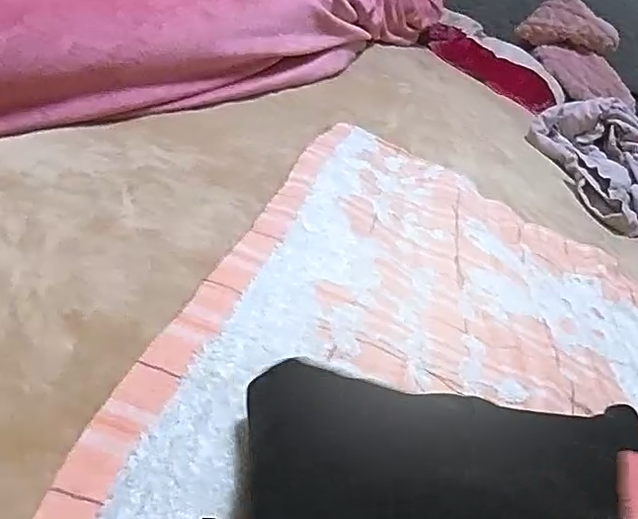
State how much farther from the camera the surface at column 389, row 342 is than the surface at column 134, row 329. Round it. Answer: 0.07 metres
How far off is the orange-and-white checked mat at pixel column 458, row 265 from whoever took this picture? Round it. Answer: 0.49 metres
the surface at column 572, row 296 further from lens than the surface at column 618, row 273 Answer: No
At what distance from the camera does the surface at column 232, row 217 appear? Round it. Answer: 0.40 metres
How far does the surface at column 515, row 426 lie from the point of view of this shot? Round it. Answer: 0.27 metres
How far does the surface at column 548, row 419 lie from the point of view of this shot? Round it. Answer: 0.31 metres
